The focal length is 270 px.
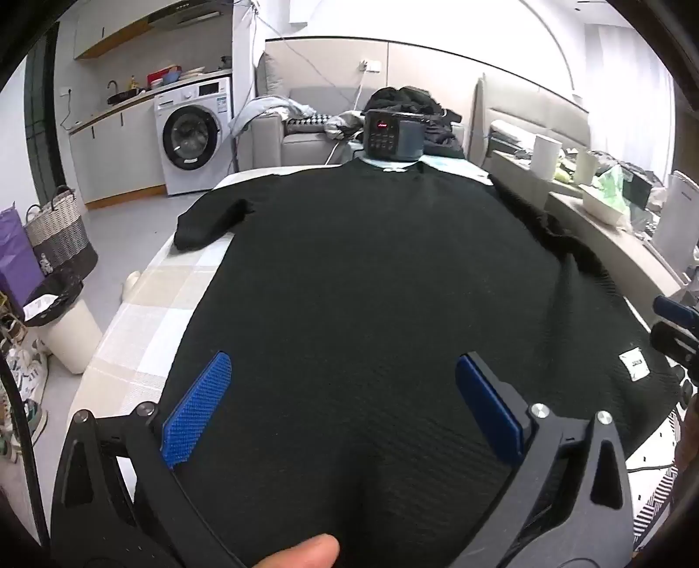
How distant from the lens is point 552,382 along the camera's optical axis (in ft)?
0.602

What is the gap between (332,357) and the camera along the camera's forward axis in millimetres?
209

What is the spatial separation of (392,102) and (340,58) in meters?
0.954

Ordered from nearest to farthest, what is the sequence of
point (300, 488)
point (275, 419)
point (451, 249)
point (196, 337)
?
point (300, 488) → point (275, 419) → point (196, 337) → point (451, 249)

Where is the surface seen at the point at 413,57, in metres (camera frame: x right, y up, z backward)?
(0.766, 2.352, -2.115)

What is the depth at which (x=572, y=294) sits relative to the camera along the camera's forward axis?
0.274 m

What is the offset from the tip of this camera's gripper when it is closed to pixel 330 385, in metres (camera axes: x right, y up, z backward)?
(-0.008, -0.048, -0.058)

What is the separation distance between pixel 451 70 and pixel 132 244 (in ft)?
11.466

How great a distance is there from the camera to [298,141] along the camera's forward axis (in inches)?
66.07

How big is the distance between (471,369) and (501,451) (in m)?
0.039

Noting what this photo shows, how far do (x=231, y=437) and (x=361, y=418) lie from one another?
3.62 inches

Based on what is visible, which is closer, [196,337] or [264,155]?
[196,337]

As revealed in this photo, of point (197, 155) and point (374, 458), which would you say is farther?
point (197, 155)

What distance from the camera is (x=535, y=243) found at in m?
0.385

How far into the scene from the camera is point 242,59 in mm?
1475

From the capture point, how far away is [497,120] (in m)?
2.319

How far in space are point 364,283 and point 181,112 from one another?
2.331 metres

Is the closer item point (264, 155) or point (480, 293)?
point (480, 293)

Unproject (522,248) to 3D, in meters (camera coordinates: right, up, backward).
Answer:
(0.295, 0.042, -0.364)

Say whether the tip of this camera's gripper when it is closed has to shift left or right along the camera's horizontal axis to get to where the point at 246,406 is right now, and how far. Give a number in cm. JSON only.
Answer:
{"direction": "left", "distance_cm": 6.9}

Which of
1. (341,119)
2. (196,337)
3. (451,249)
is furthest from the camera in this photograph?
(341,119)

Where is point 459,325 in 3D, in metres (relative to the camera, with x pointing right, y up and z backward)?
(0.115, -0.050, -0.242)

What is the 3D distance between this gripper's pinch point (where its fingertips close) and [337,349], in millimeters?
89

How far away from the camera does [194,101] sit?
1.603m

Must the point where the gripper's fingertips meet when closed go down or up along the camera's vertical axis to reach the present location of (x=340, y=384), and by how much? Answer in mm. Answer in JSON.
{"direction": "down", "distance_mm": 47}

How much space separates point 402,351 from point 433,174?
0.569 m

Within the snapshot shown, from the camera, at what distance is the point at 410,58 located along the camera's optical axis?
2.120 m
